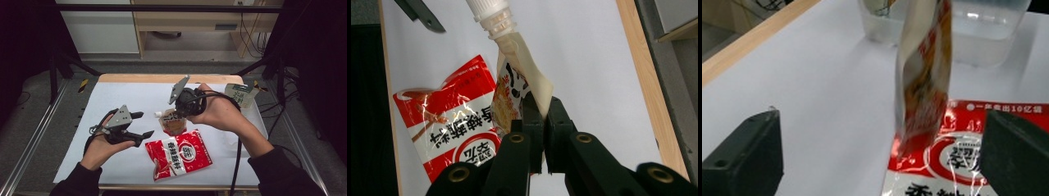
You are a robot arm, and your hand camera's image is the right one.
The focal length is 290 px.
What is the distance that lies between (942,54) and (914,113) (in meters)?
0.036

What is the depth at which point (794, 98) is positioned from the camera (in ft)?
1.254

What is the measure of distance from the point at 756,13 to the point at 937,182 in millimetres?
1676

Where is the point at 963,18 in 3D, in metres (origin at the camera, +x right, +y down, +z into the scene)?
(0.146, -0.134, 0.501)

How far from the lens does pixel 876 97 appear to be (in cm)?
37.7

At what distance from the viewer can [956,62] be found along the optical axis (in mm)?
418

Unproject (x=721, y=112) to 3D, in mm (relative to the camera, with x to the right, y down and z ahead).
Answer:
(-209, 19, 371)

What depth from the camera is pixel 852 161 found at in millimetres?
307

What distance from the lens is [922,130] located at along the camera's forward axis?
18.6cm

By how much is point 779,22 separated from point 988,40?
15.71 inches

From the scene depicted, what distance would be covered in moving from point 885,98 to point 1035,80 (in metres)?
0.193

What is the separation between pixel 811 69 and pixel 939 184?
0.823ft

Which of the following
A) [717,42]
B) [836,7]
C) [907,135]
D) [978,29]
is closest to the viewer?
[907,135]

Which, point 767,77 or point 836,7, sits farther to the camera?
point 836,7

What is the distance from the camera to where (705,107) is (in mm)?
378

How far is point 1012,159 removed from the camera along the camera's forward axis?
0.284ft

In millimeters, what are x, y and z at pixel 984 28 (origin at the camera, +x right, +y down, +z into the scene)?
(172, -110, 476)

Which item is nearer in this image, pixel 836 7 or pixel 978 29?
pixel 978 29

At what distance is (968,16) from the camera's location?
500mm

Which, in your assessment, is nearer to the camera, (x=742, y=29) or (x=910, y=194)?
(x=910, y=194)

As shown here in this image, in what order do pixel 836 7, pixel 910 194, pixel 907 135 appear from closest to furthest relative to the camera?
pixel 907 135
pixel 910 194
pixel 836 7

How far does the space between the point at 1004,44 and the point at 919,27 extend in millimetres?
271

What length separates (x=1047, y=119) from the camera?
310 millimetres
